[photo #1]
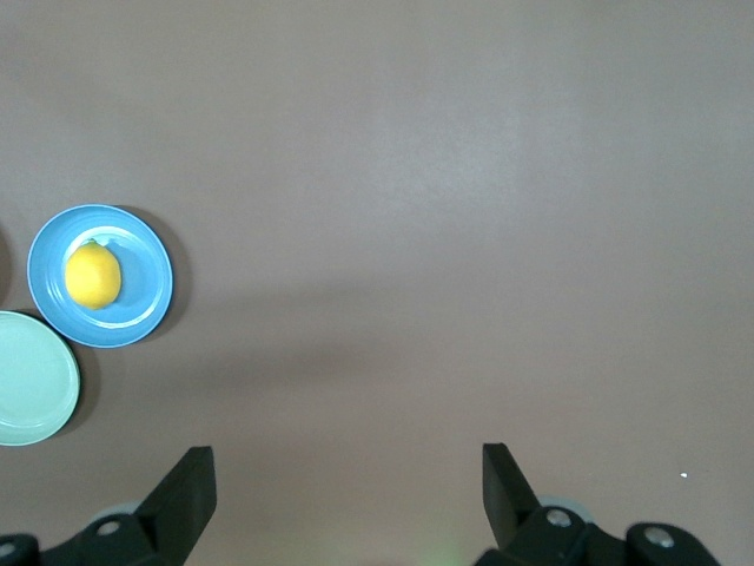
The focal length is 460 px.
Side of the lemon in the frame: left.
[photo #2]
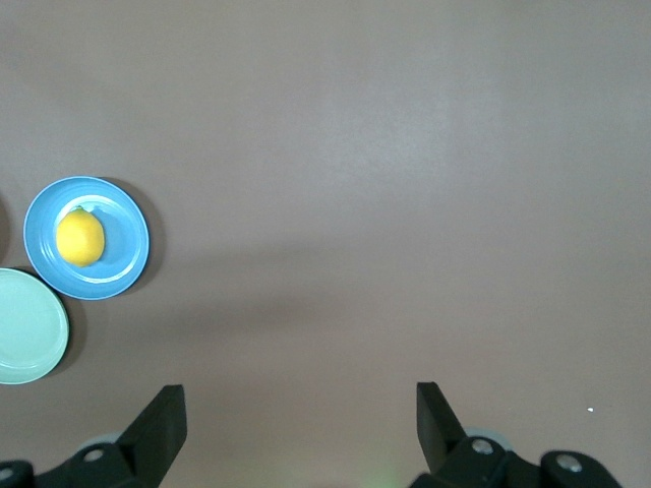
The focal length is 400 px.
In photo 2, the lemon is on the left.
